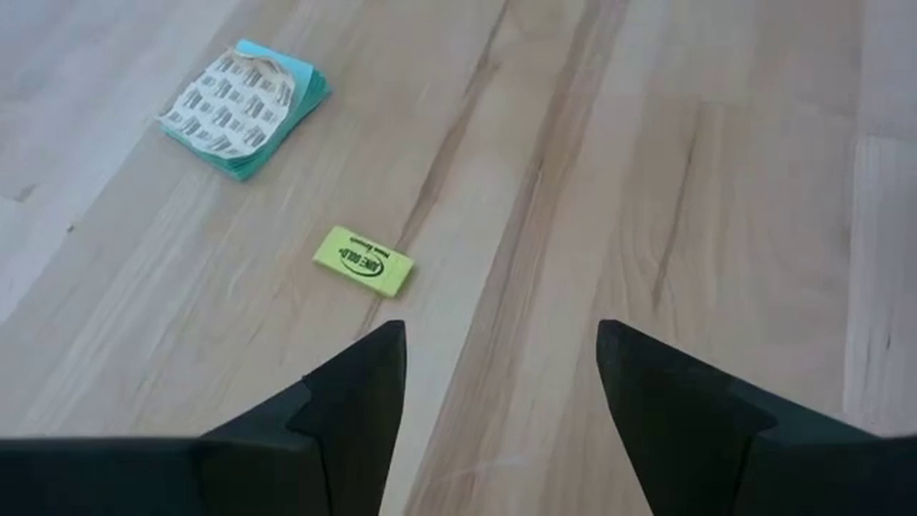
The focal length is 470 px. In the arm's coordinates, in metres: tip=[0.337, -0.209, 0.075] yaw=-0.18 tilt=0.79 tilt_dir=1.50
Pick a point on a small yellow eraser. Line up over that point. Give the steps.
Small yellow eraser: at (351, 255)
Going straight down, the gripper lands at: (510, 398)
Gap right in the picture ≈ -0.072 m
Gap up in the picture ≈ 0.066 m
Picture right, in the arm's axes = (cos(yaw), sin(yaw)) = (cos(-0.18), sin(-0.18)) = (0.984, -0.179)
Picture up, in the arm's axes = (-sin(yaw), cos(yaw)) = (0.179, 0.984)
Move = gap right × picture right + gap up × picture up = -0.072 × (0.984, -0.179) + 0.066 × (0.179, 0.984) = (-0.059, 0.078) m
Target = tip + move = (0.337, -0.209) + (-0.059, 0.078) = (0.278, -0.131) m
Distance to move = √((-0.059)² + 0.078²) = 0.098 m
Lined up to begin with (within 0.02 m)? 0.098 ≥ 0.02, so no
